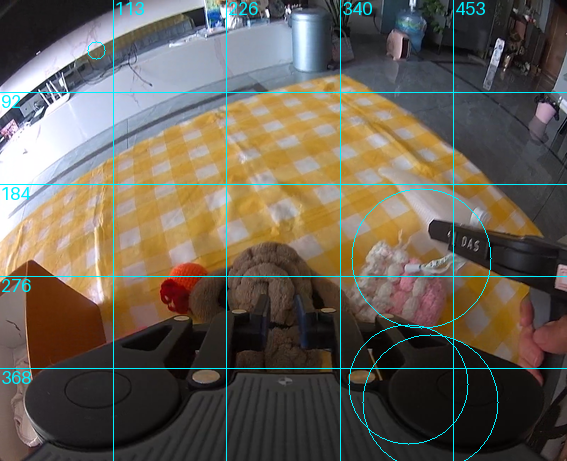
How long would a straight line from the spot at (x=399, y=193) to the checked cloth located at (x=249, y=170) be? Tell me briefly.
roughly 19.5 cm
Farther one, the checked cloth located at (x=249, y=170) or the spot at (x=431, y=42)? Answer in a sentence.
I'd go with the spot at (x=431, y=42).
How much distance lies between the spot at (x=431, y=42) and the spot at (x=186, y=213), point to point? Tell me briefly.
Around 276.2 cm, point to point.
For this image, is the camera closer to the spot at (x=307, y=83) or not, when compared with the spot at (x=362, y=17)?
Yes.
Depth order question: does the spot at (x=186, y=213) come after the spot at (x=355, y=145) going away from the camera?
No.
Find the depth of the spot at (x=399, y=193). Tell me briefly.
30.7 cm.
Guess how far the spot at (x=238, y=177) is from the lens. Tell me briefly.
33.3 cm or so.
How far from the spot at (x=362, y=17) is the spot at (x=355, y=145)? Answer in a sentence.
That's roughly 214.0 cm.
